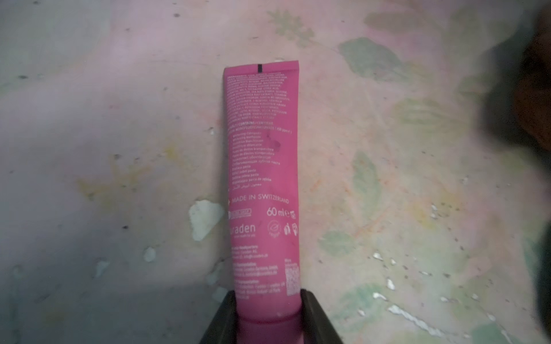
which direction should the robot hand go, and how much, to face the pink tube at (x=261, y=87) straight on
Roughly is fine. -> Left 0 in, up 3 in
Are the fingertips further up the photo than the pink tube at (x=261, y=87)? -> No
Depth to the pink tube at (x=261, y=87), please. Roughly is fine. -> 4 in
